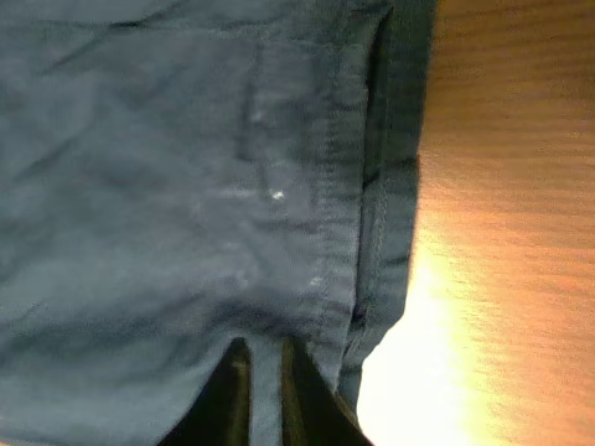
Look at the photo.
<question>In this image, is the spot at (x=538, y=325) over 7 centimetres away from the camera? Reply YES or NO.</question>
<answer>YES</answer>
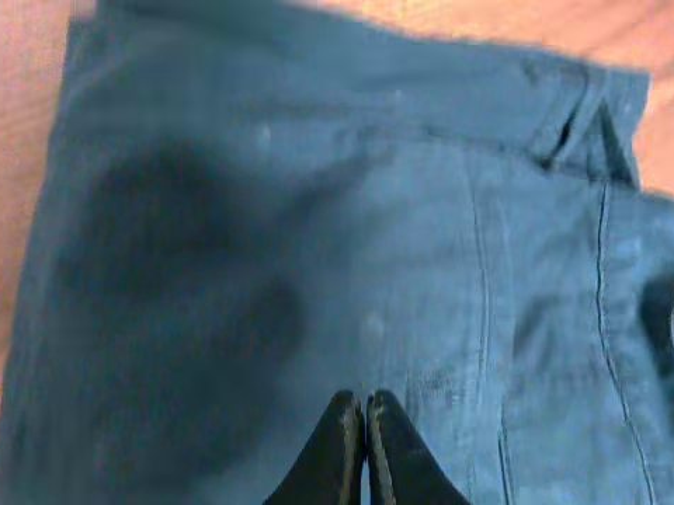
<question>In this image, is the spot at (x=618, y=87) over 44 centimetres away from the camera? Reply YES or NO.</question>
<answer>NO</answer>
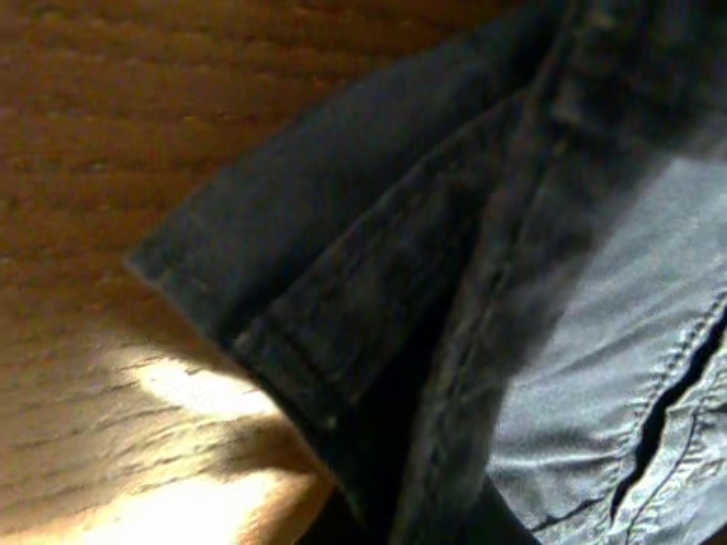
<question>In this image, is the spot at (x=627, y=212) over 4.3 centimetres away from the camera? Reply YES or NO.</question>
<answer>YES</answer>
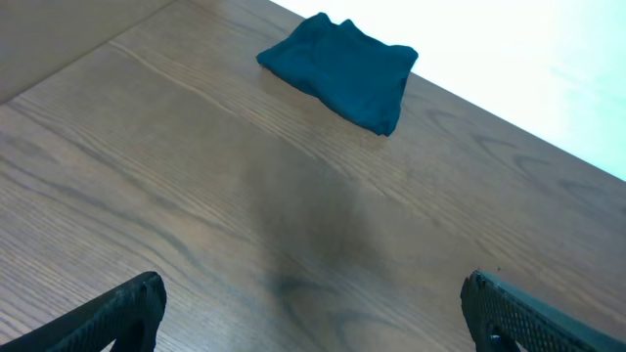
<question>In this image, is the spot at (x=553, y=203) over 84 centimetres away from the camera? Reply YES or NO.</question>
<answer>NO</answer>
